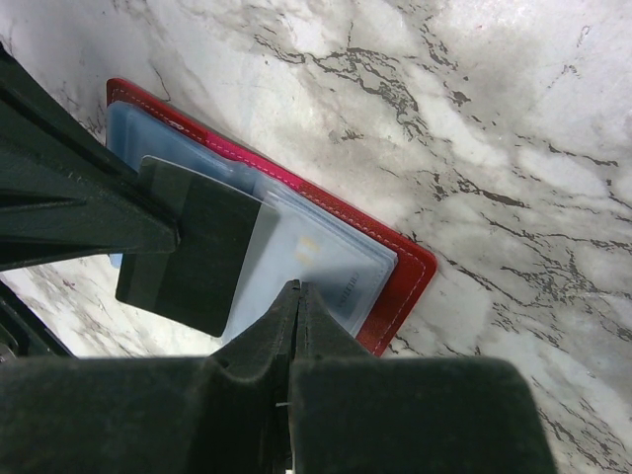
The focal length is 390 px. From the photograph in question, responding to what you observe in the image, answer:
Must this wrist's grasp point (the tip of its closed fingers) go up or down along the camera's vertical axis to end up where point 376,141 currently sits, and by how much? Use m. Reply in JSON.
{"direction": "up", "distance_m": 0.052}

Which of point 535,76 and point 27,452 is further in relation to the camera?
point 535,76

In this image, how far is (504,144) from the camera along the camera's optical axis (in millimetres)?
110

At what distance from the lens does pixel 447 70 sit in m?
0.110

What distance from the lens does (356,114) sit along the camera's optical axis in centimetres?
12.7

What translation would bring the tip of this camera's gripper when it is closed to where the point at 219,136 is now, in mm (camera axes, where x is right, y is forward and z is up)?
(-34, 6, 61)

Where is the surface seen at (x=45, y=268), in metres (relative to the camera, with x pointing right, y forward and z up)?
(-0.195, 0.274, -0.020)

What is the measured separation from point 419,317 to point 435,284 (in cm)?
1.6

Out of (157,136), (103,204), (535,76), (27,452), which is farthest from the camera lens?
(157,136)

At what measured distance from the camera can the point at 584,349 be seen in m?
0.121

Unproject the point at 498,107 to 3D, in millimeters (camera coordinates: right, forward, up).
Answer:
(50, 108, 37)

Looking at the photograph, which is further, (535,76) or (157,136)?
(157,136)

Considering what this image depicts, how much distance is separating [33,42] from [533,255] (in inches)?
9.45

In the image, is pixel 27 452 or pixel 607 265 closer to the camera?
pixel 27 452

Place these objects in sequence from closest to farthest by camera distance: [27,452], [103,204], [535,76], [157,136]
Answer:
[27,452], [535,76], [103,204], [157,136]

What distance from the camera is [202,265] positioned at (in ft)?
0.541

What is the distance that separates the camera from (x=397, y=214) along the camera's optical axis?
0.134 metres

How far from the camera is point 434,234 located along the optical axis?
0.130 metres

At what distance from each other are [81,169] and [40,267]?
0.199 meters

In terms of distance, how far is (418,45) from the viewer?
4.37 inches

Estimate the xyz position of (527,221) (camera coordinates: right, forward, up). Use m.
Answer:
(0.062, 0.115, 0.005)

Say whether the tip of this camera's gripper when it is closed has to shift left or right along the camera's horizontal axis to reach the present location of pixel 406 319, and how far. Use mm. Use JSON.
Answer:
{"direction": "right", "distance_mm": 39}

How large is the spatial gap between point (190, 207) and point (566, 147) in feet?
0.419

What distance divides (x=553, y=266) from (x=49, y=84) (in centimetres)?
23.8

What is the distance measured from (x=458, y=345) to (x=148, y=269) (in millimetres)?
131

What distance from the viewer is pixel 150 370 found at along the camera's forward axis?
0.033m

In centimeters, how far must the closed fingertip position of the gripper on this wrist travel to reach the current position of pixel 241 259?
3.2
